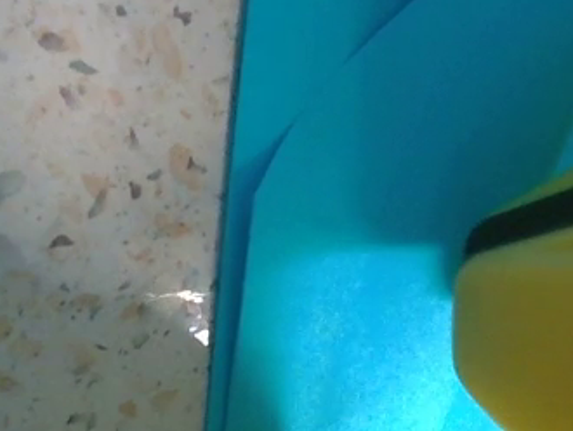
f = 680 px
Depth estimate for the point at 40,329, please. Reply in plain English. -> Along the camera's viewing axis, the point at 40,329 is 7.1 cm out.
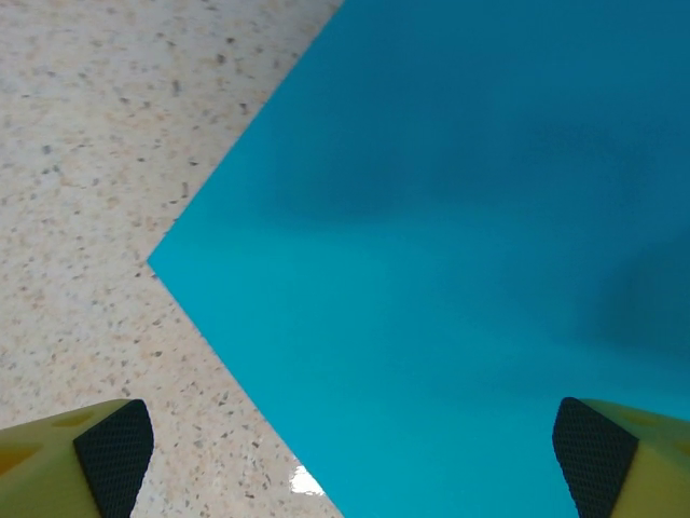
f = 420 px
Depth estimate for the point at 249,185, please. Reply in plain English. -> Along the camera's viewing axis, the point at 249,185 is 14.0 cm out.
